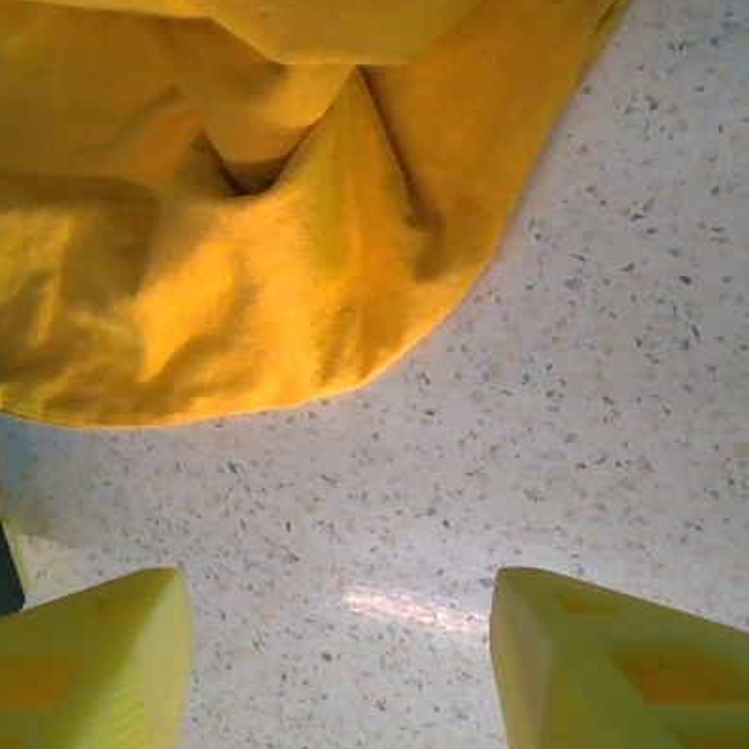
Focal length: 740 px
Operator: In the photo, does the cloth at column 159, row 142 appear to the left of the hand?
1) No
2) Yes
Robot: 2
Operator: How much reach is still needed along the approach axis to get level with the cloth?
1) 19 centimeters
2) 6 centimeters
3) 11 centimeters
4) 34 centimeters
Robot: 1
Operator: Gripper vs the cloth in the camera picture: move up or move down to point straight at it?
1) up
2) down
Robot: 1
